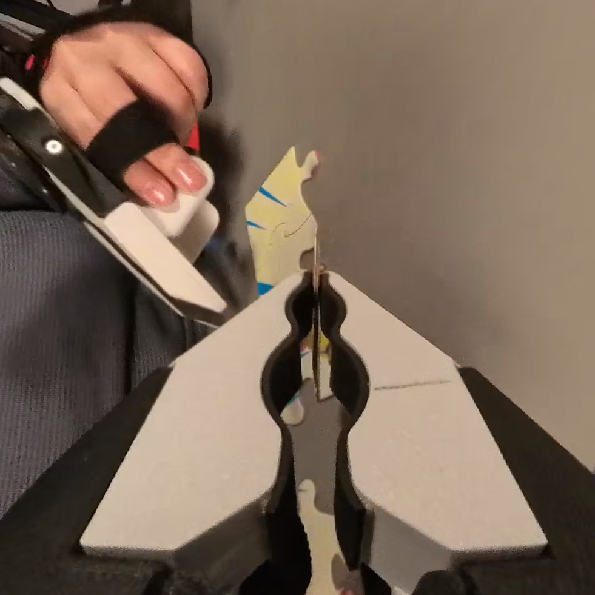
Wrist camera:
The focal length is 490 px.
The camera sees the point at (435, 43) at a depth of 18.5 cm.
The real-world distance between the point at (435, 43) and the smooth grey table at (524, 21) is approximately 3.7 cm.
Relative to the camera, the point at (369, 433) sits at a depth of 8.0 cm.
